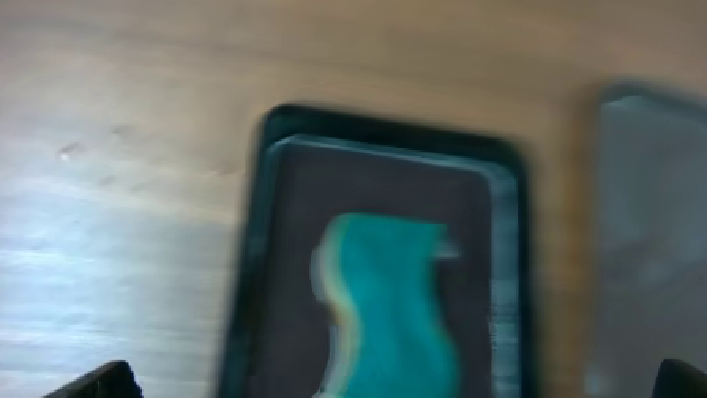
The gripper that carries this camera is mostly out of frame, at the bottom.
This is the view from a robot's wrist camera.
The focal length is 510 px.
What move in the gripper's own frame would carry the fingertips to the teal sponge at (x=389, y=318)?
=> 0.4 cm to the left, 12.0 cm down, 17.2 cm forward
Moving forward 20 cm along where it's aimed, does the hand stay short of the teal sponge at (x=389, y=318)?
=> no
